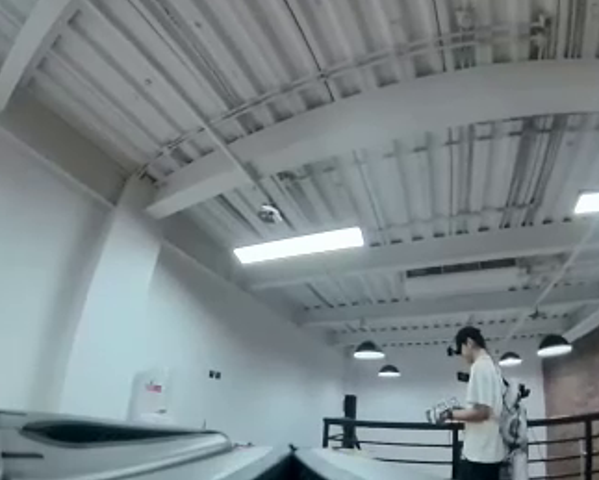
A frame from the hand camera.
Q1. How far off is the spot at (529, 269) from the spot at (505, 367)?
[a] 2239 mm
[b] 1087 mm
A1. a

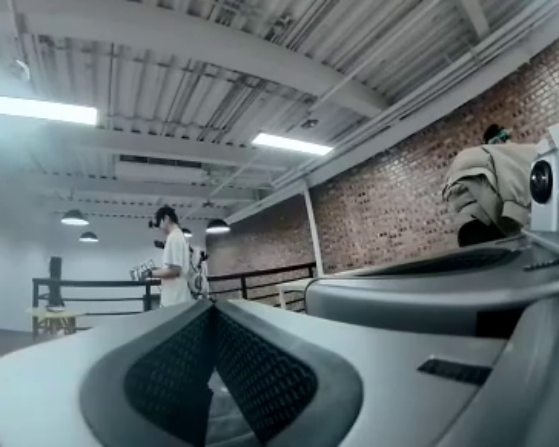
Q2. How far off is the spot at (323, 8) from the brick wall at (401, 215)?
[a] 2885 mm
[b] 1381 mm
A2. a

